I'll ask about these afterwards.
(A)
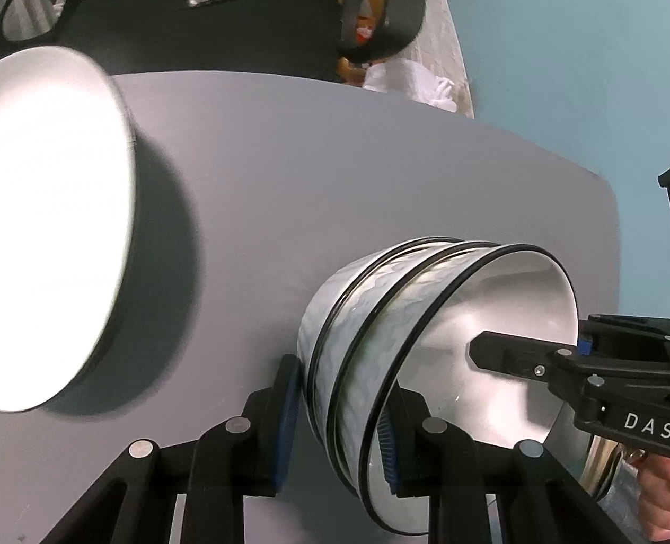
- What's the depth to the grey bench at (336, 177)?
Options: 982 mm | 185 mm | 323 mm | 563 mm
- 185 mm
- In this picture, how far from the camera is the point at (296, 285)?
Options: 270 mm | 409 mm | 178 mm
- 178 mm
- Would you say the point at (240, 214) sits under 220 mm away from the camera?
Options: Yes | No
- Yes
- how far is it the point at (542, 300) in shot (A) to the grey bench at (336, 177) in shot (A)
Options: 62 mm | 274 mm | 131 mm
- 131 mm
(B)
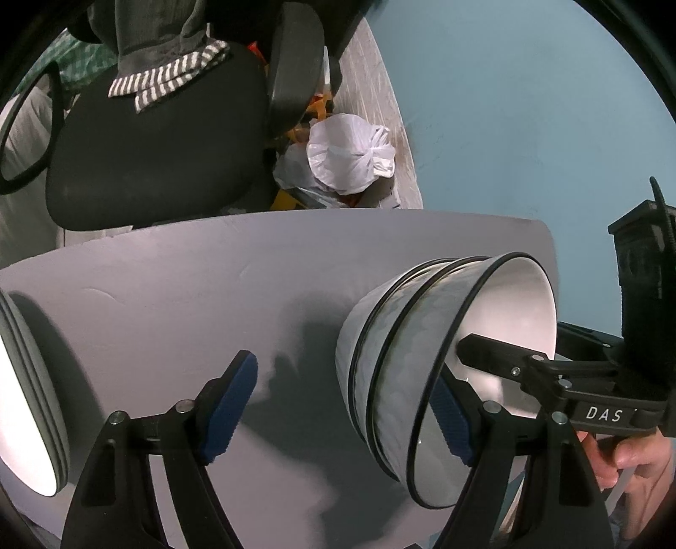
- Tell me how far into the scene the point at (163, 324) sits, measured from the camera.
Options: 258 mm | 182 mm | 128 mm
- 128 mm
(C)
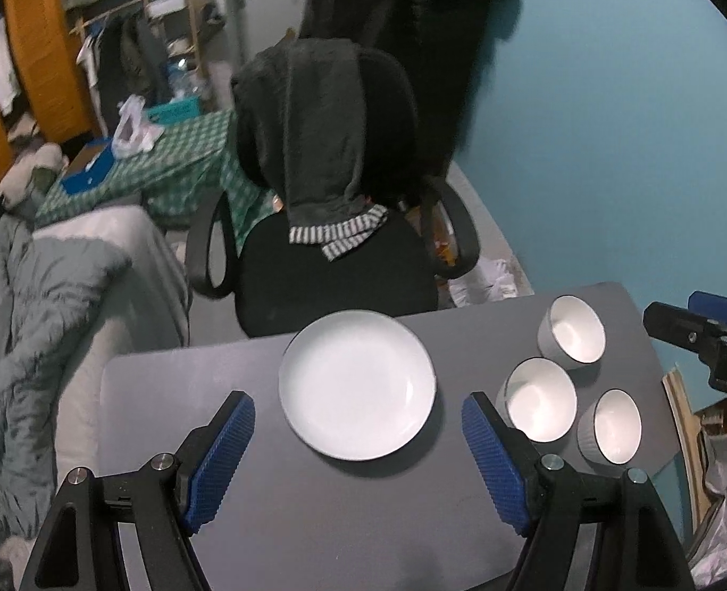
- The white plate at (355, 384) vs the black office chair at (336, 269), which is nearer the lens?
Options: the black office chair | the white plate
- the white plate
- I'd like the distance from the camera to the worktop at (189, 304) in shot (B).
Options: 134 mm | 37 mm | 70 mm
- 134 mm
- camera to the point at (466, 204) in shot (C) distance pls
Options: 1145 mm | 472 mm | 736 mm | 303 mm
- 1145 mm
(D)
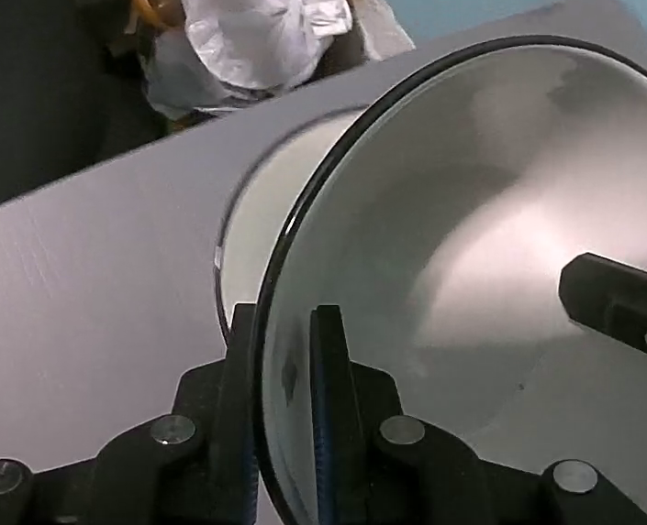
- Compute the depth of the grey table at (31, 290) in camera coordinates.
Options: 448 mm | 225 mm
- 225 mm
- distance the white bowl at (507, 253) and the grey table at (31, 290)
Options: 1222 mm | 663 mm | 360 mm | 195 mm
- 195 mm
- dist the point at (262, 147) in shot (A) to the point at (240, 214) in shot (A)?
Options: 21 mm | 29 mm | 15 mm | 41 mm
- 41 mm
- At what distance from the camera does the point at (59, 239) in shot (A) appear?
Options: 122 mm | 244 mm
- 122 mm
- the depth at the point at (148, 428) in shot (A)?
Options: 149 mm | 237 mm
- 149 mm
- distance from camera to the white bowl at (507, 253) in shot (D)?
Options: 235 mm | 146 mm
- 146 mm
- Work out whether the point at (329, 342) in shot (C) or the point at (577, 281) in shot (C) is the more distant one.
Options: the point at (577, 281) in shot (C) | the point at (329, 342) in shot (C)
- the point at (577, 281) in shot (C)
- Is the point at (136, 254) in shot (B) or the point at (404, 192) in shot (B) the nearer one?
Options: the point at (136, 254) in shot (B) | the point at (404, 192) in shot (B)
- the point at (136, 254) in shot (B)
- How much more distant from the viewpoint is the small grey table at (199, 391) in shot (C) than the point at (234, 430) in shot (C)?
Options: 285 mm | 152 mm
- 285 mm
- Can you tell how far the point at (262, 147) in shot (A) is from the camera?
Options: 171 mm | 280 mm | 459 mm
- 171 mm
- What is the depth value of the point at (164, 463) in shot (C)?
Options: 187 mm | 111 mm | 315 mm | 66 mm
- 66 mm
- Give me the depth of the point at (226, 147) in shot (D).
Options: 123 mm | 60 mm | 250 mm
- 250 mm
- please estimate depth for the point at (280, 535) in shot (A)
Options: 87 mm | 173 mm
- 173 mm
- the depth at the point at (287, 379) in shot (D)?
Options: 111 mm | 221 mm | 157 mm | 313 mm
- 111 mm
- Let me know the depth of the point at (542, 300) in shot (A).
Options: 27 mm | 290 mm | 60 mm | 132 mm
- 132 mm
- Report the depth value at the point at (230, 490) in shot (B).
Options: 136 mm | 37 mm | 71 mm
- 136 mm
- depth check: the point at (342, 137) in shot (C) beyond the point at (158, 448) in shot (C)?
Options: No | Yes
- Yes
